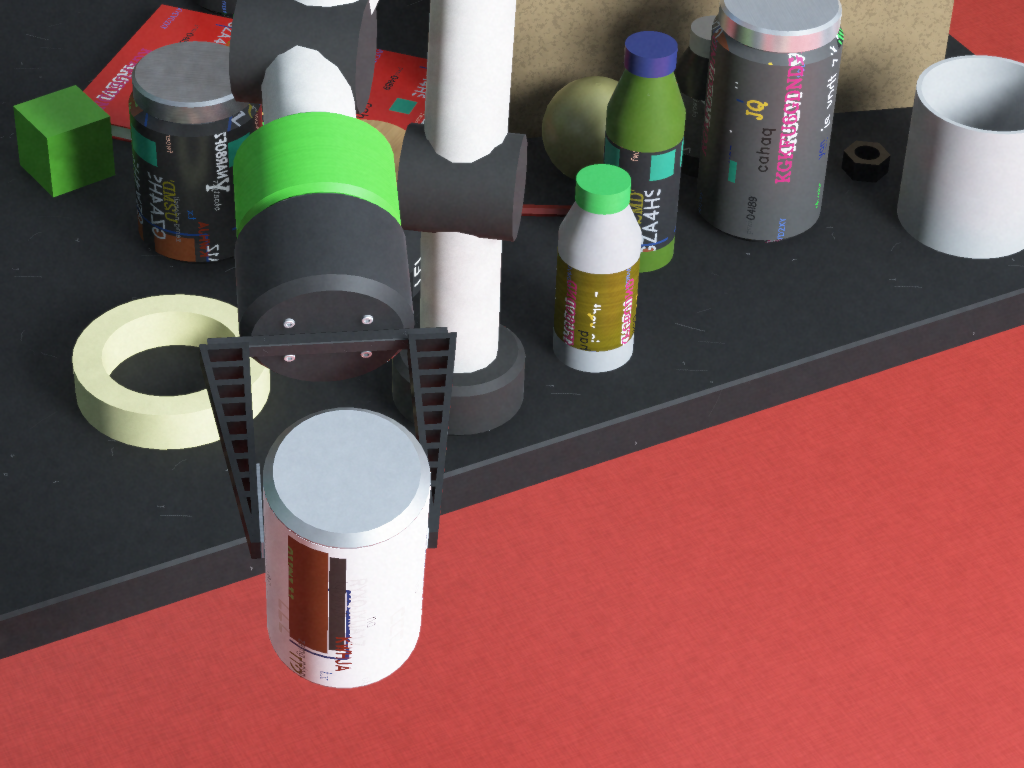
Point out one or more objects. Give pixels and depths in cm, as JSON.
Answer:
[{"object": "nut", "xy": [865, 161], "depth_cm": 153.4}, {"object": "block", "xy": [64, 140], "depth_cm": 148.2}]

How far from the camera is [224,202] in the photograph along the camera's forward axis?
1422mm

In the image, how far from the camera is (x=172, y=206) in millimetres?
1420

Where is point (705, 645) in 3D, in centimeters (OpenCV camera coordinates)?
(17.7, 23.9, 222.5)

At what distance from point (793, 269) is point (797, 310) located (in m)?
0.041

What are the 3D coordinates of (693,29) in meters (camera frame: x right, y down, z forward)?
(0.111, -0.218, 1.493)

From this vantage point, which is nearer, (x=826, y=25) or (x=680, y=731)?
(x=826, y=25)

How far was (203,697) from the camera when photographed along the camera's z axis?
84.87 inches

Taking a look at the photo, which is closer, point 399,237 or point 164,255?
point 399,237

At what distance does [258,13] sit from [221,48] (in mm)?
289

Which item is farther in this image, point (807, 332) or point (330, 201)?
point (807, 332)

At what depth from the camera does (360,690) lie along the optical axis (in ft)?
7.113

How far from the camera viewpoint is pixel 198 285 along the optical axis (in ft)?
4.708

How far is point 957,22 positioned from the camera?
10.207 feet

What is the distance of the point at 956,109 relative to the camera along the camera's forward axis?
1512 millimetres

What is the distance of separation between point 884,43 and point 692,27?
15.3 centimetres

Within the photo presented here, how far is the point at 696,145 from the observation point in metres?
1.524

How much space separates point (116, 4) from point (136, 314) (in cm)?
38.8
